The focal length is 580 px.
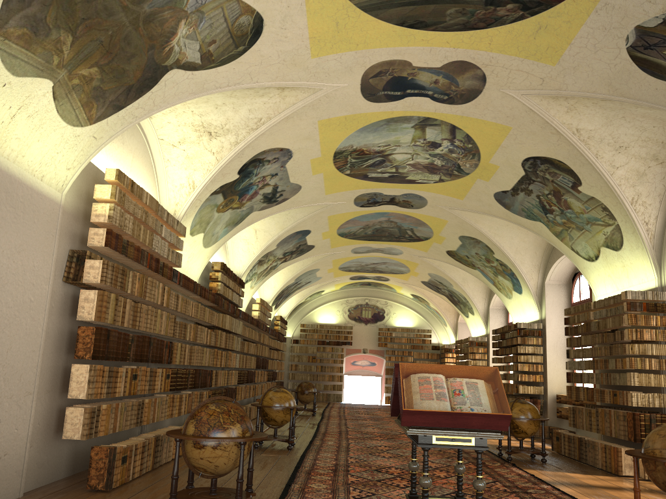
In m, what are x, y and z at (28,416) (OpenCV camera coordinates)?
(-4.09, 2.09, 7.75)

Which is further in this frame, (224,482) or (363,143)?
(363,143)

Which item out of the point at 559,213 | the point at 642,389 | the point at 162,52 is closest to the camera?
the point at 162,52

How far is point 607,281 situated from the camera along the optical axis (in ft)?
49.3

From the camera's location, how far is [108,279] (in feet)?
28.9

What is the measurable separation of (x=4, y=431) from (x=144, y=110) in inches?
197

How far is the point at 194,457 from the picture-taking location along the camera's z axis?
6964mm

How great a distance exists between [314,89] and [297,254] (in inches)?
524

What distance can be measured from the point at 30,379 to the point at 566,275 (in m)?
17.3

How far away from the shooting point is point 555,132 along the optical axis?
12.0 meters

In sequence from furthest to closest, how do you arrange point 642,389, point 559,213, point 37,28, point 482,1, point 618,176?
point 559,213
point 642,389
point 618,176
point 482,1
point 37,28

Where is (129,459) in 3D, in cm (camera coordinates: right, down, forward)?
(-310, 302, 879)

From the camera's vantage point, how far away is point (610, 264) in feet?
47.7

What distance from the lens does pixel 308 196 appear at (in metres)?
17.5

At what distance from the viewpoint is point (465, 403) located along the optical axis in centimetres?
674

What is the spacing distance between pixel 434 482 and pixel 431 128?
773 cm

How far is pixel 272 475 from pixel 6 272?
552 cm

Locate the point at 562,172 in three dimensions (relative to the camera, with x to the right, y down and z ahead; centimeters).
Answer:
(530, -204, 1329)

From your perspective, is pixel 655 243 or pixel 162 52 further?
pixel 655 243

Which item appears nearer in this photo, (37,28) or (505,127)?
(37,28)

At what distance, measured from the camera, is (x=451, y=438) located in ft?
22.4

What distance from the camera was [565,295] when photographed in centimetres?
2020

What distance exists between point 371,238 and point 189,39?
16.6 meters
